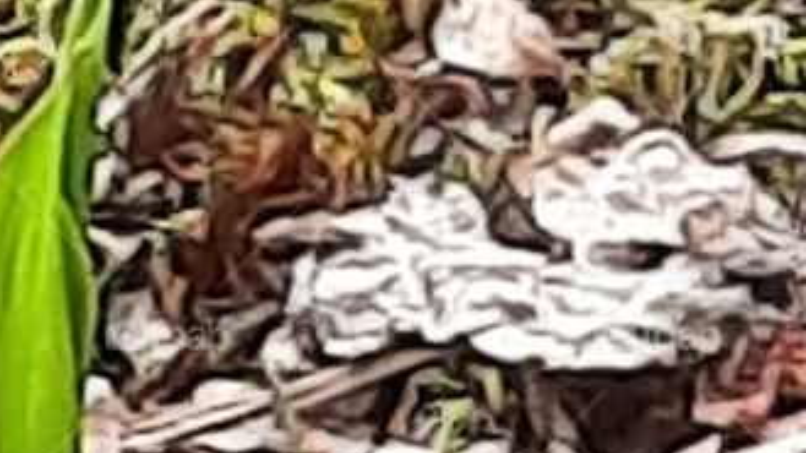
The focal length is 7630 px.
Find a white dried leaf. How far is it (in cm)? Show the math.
Position in the image: (496, 290)
Edges: (302, 265), (738, 321)
Size in pixels = sqrt((738 - 302)^2 + (321 - 265)^2) = 440 px
Real size ≈ 4.0 cm
Depth = focal length * real size / size in pixels = 7630 * 4.0 / 440 = 69.4 cm
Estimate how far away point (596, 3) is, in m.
0.737
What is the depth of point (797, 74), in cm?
72.4
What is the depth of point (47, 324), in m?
0.467
